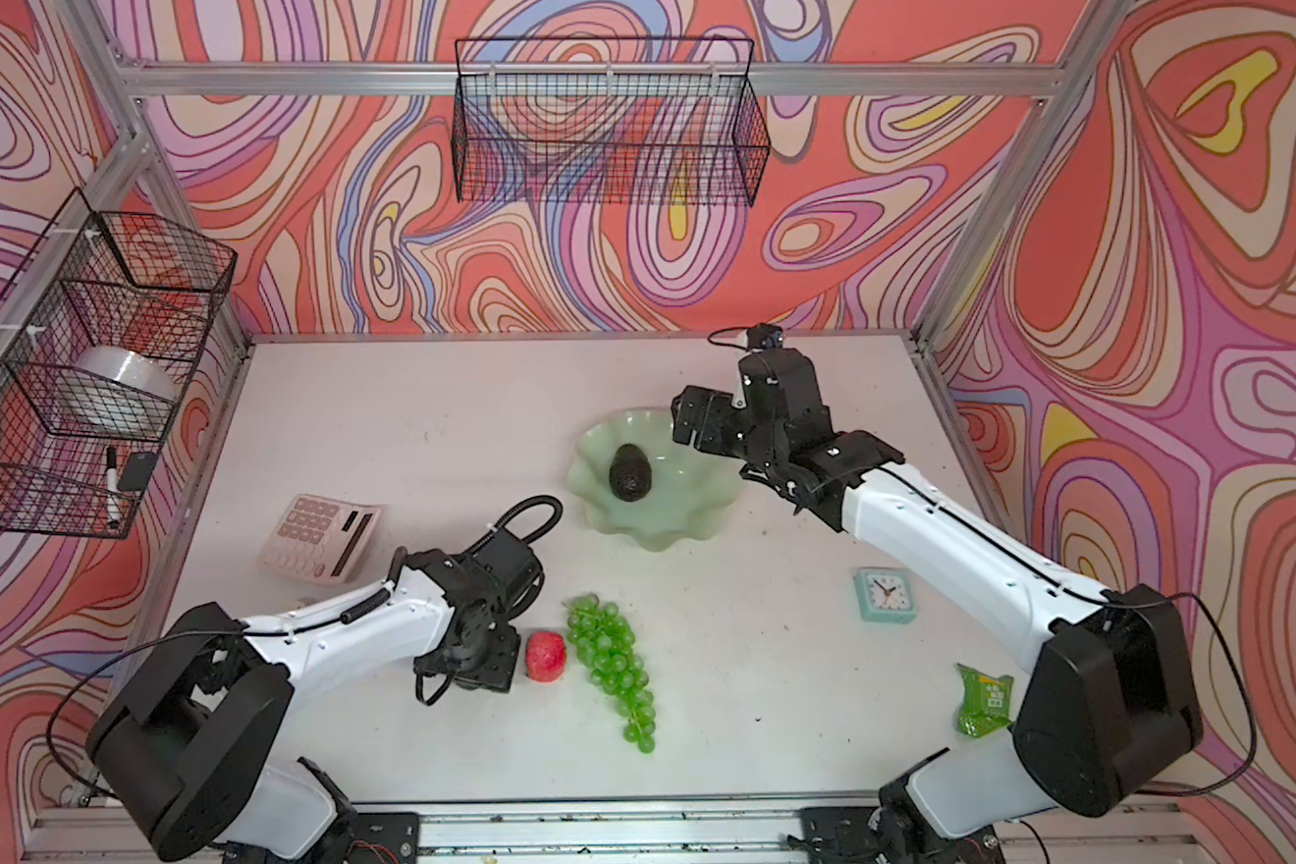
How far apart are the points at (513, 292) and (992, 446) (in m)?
0.79
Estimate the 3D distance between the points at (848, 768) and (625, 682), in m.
0.27
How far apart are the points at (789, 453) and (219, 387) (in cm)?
96.7
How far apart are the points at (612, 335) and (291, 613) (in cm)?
86.3
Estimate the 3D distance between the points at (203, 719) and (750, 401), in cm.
51.0
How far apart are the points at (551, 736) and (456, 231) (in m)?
0.73
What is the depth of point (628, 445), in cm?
104.9
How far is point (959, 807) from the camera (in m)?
0.60
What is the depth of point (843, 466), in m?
0.60
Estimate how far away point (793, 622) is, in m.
0.92
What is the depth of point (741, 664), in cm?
88.8
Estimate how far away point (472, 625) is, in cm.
64.6
